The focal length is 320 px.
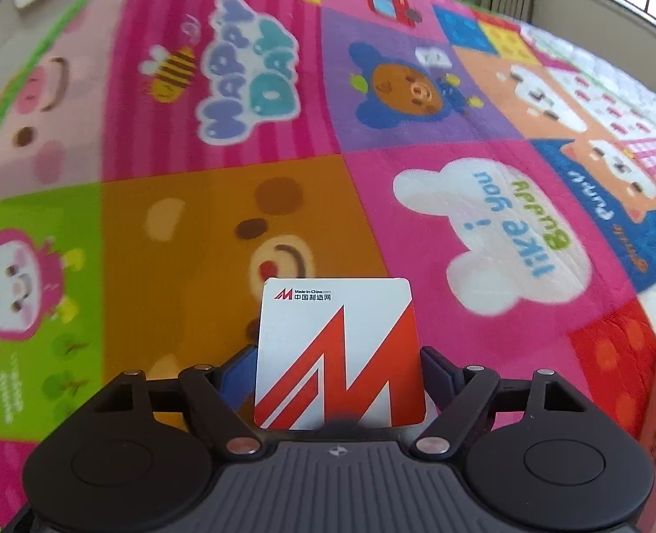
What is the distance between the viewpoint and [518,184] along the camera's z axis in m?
0.232

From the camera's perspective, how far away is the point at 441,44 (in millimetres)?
334

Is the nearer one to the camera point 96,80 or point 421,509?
point 421,509

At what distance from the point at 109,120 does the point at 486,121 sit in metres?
0.350

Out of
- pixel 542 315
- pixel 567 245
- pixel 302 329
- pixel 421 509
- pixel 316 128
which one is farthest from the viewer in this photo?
pixel 316 128

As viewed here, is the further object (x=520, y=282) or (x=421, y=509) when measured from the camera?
(x=520, y=282)

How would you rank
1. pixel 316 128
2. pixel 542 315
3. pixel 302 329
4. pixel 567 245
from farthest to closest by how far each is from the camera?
pixel 316 128, pixel 567 245, pixel 542 315, pixel 302 329

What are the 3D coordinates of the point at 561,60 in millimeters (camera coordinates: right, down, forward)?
(434, -395, 390)

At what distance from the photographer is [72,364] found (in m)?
0.164

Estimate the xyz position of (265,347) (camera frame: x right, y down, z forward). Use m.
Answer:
(-0.024, 0.031, 0.120)

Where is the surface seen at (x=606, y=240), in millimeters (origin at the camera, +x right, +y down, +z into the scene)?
(232, -24, 194)

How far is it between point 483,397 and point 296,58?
11.92 inches

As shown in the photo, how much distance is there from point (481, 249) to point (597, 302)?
9.9 cm

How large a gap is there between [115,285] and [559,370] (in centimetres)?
29.4

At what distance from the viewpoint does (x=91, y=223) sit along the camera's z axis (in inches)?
7.59

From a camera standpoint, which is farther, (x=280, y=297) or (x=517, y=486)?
(x=280, y=297)

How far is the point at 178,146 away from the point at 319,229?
0.435 ft

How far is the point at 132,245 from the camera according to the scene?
0.201m

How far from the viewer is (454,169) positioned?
9.55 inches

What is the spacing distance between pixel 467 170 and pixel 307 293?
0.188 metres

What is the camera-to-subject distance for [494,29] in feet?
1.240

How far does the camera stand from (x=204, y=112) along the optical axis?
0.742 ft

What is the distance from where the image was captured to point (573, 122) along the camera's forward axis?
0.294 meters
